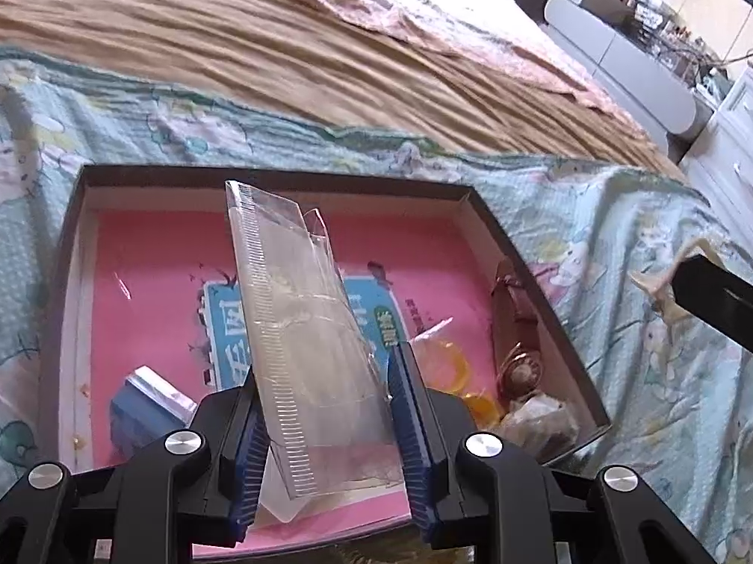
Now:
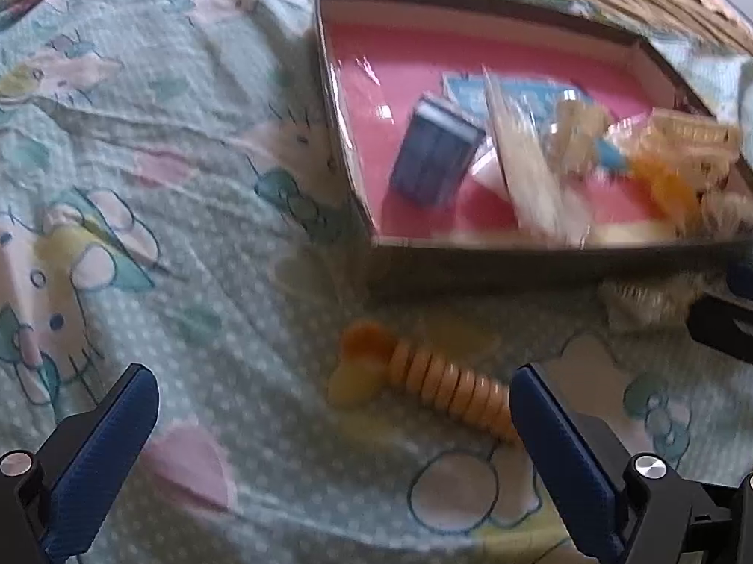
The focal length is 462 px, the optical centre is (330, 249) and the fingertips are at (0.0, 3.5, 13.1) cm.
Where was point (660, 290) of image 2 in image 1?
[392, 560]
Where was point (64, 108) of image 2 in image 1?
out of view
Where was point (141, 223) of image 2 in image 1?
out of view
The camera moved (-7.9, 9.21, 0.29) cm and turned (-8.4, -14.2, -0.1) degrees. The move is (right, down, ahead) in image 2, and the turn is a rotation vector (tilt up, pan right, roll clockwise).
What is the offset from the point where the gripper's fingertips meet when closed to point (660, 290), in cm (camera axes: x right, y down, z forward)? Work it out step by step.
Match in image 1: (392, 560)
Lens distortion: too large to triangulate
Depth ≈ 17.5 cm
Right of the camera ≈ 15.5 cm
Down from the camera ≈ 2.0 cm
Offset = (right, down, depth) - fingertips = (15.5, 2.0, 17.5) - (0.0, 3.5, 13.1) = (15.5, -1.5, 4.4) cm
Between the fingers? no
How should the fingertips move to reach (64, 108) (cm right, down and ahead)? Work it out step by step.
Match in image 1: out of view, so can't triangulate
Depth ≈ 23.8 cm
Right of the camera ≈ -16.2 cm
Down from the camera ≈ -8.6 cm
Offset = (right, down, depth) - fingertips = (-16.2, -8.6, 23.8) - (0.0, 3.5, 13.1) = (-16.2, -12.1, 10.7) cm
Between the fingers? no
